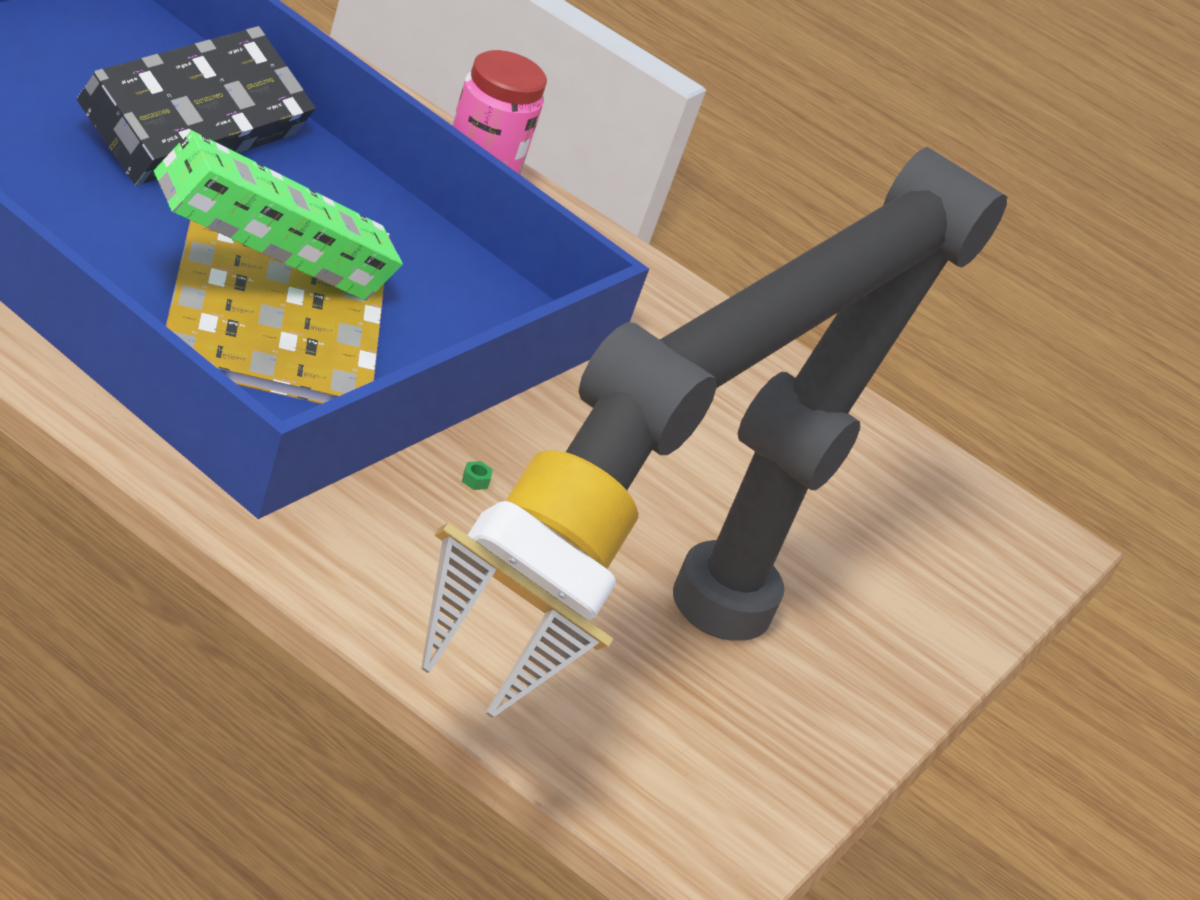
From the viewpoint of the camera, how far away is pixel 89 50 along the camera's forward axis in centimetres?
197.8

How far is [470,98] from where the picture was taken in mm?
1913

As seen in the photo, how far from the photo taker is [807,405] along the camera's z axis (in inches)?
60.82

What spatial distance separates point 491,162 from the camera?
188.8 centimetres

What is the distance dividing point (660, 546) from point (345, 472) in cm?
23.1

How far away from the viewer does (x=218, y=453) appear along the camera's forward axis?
1.594 metres

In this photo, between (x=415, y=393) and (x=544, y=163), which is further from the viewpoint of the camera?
(x=544, y=163)

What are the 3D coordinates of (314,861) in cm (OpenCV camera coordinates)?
(-29.5, 42.5, 245.8)

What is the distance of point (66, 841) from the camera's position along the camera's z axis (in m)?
2.382

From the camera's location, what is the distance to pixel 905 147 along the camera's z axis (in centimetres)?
408.2

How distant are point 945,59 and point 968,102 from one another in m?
0.149

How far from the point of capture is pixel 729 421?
184.1 cm

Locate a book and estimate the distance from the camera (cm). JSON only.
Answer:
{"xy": [272, 321], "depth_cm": 174.3}

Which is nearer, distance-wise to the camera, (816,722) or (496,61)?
(816,722)

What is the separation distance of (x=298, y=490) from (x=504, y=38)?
196.7 centimetres

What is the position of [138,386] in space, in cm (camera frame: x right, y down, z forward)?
(-31.5, -4.3, 162.4)

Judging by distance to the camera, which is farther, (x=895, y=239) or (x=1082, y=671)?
(x=1082, y=671)

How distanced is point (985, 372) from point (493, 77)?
1826 millimetres
